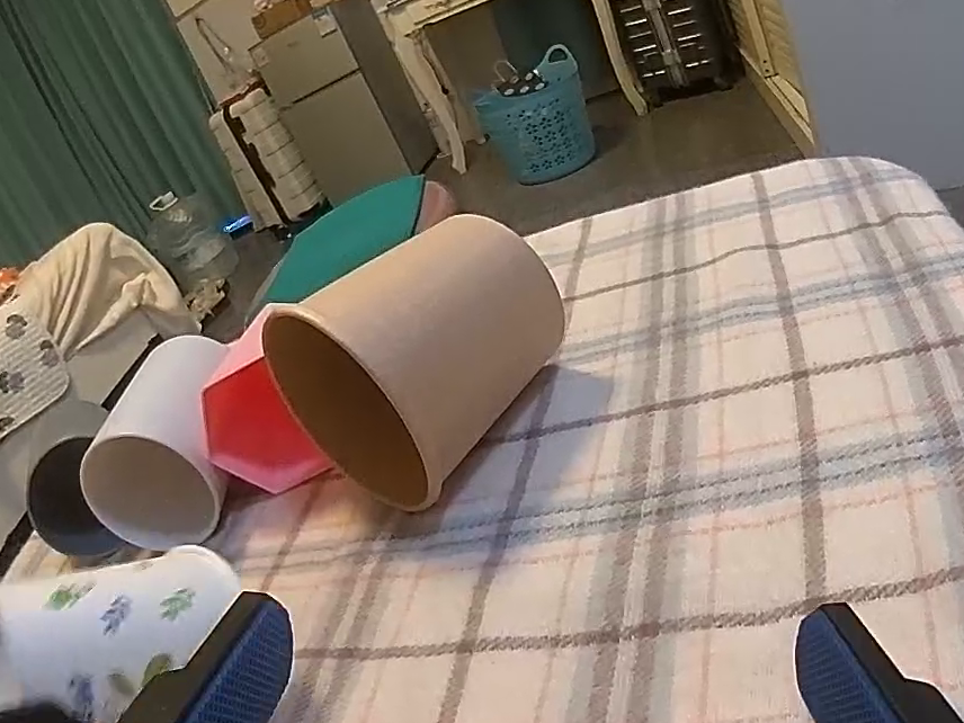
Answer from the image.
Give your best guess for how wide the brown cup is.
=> 7.3 centimeters
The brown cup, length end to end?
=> 11.5 centimeters
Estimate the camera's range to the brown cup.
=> 20.8 centimeters
